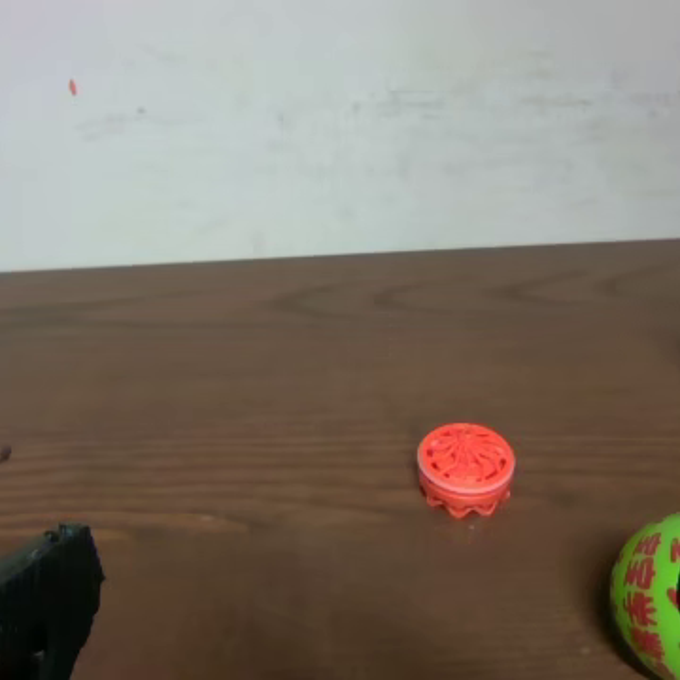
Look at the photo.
(1) If the image were mirrored left to right before planning, on which side, left or right, would the orange disc at pixel (463, 454) appear?
Solution: left
(2) If a loop walks image rows from top to bottom, which of the orange disc at pixel (463, 454) or the green ball at pixel (648, 563) does it hit first?
Solution: the orange disc
